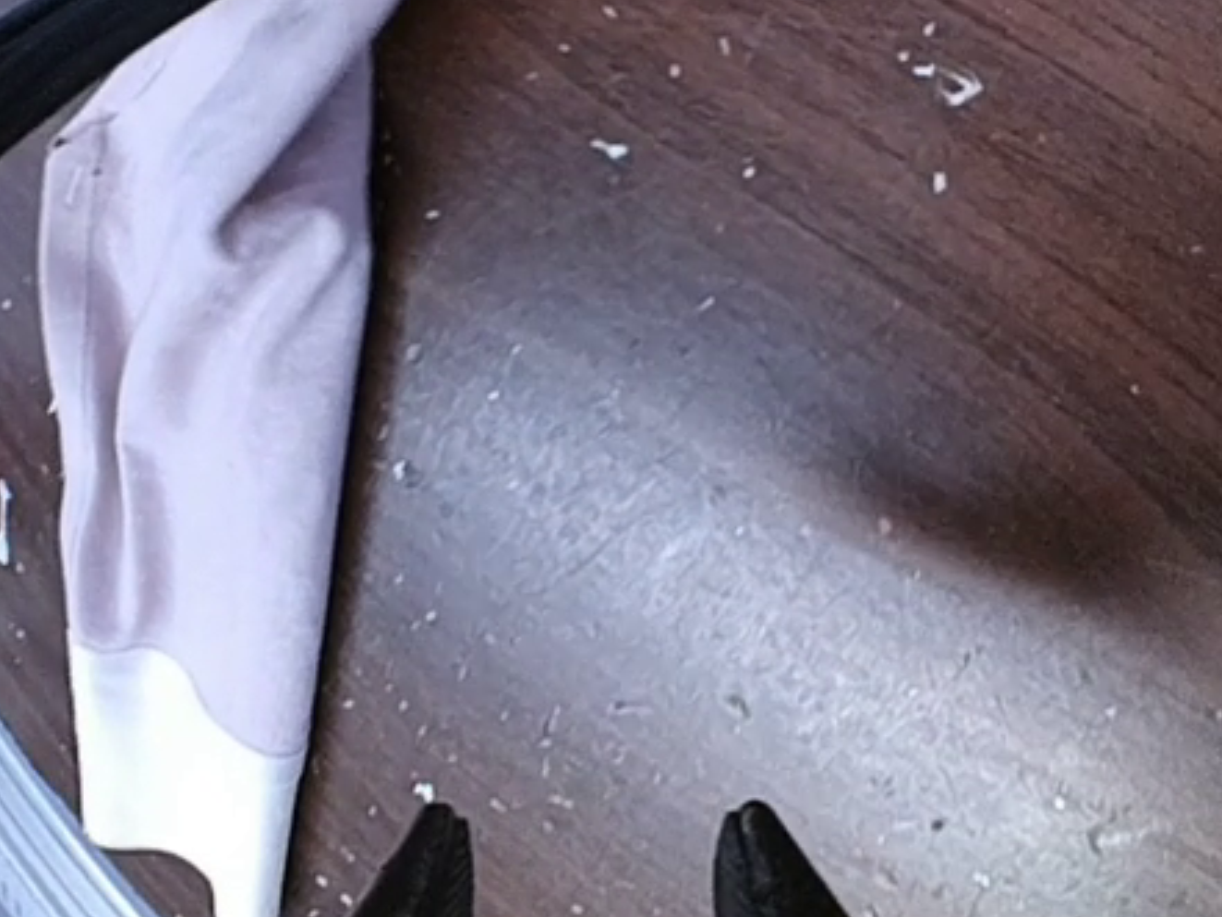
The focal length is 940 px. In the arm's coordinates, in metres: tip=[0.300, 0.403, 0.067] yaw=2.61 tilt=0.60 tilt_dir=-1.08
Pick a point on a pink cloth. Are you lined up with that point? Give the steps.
Pink cloth: at (206, 189)
Going straight down, the gripper lands at: (764, 664)
Offset right in the picture ≈ -0.084 m
Offset up in the picture ≈ 0.074 m
Picture right, in the arm's axes = (cos(yaw), sin(yaw)) = (cos(2.61), sin(2.61)) = (-0.862, 0.507)
Picture up, in the arm's axes = (-sin(yaw), cos(yaw)) = (-0.507, -0.862)
Move = offset right * picture right + offset up * picture up = -0.084 * (-0.862, 0.507) + 0.074 * (-0.507, -0.862) = (0.035, -0.106) m
Goal = tip + move = (0.300, 0.403) + (0.035, -0.106) = (0.335, 0.297) m
Length of the move = sqrt(0.035^2 + (-0.106)^2) = 0.112 m
Lined up (within 0.02 m)? 0.112 >= 0.02, so no
